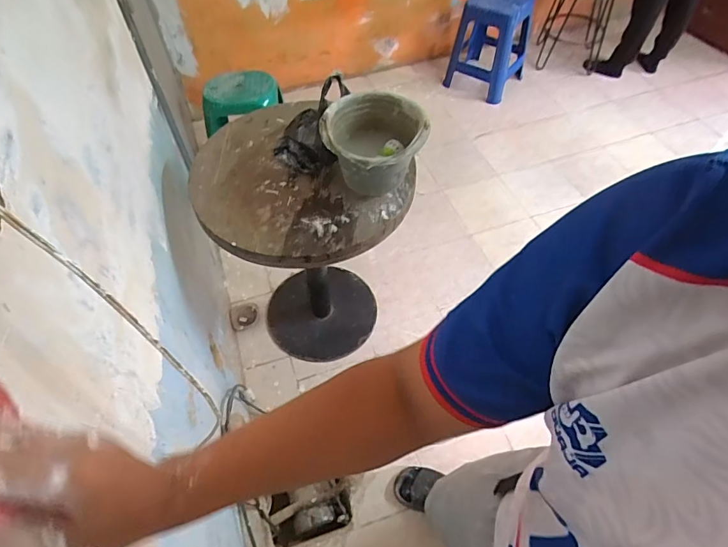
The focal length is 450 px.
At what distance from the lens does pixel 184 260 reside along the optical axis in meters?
1.493

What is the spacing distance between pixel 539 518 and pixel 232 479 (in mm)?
250

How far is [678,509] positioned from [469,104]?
2654 millimetres

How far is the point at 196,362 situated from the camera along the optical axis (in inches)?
39.69

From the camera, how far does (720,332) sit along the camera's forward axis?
0.202m

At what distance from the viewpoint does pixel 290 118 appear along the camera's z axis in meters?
1.328

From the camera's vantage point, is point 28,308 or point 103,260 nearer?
point 28,308

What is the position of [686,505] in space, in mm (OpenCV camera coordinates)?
(142, 102, 206)

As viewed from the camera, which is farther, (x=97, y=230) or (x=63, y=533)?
(x=97, y=230)

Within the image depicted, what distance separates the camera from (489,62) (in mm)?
2616

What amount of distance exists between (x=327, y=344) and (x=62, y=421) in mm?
1328

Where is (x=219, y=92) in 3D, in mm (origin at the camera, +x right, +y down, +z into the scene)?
(-639, -798, 1921)

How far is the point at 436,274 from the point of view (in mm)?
1806

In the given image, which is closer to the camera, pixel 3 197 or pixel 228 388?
pixel 3 197

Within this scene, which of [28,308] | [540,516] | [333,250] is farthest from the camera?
[333,250]

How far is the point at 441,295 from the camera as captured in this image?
5.585 ft

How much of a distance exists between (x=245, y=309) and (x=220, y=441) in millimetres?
1467

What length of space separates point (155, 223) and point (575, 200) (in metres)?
1.856

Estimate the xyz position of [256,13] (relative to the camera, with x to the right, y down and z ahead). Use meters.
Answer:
(-0.583, -1.404, 2.349)

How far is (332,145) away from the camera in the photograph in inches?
38.53

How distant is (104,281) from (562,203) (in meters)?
1.957

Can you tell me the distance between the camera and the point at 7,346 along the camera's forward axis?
37.6 centimetres

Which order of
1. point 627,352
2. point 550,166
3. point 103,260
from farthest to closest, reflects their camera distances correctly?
point 550,166 > point 103,260 > point 627,352
